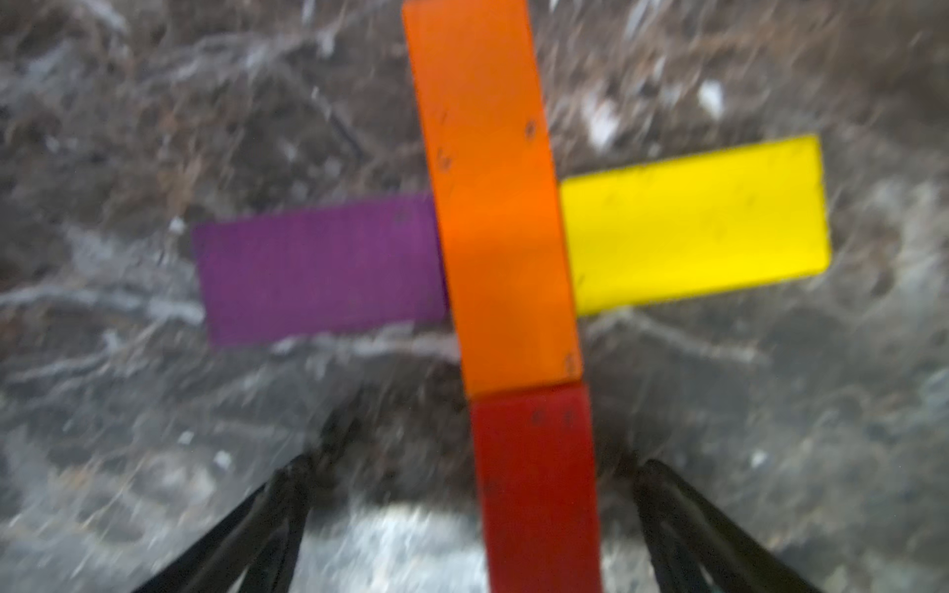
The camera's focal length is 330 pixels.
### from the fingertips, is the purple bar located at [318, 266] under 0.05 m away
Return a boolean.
False

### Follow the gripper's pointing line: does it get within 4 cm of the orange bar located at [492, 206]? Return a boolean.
False

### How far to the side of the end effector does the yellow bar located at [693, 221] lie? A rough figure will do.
Right by 5 cm

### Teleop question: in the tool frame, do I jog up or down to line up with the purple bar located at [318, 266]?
Up

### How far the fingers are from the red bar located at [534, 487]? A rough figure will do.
2 cm

